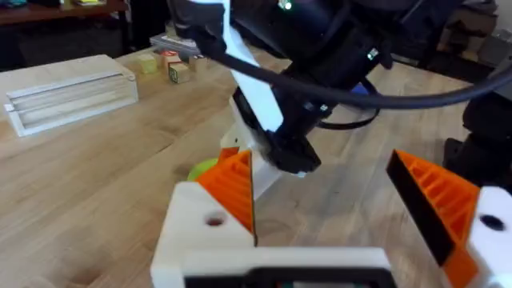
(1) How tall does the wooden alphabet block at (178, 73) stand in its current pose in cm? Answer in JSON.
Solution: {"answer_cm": 3.1}
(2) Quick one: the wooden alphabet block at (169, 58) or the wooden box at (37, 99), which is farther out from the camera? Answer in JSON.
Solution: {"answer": "wooden alphabet block"}
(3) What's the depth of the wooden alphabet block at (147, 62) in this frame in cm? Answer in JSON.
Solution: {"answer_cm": 61.1}
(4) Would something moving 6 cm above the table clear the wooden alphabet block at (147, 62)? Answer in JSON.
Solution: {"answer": true}
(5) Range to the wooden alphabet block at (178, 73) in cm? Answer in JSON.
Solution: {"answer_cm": 58.9}
